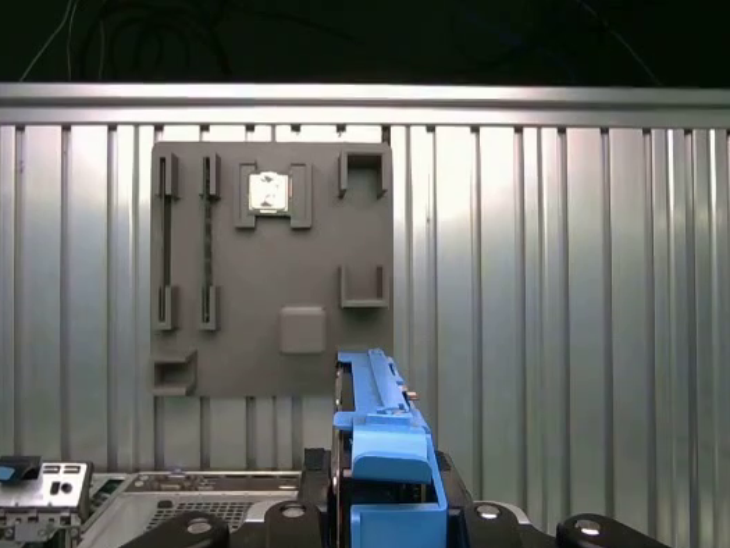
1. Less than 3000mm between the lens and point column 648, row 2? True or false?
True
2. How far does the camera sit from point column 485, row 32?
Approximately 1309mm
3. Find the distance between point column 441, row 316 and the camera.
Approximately 485mm
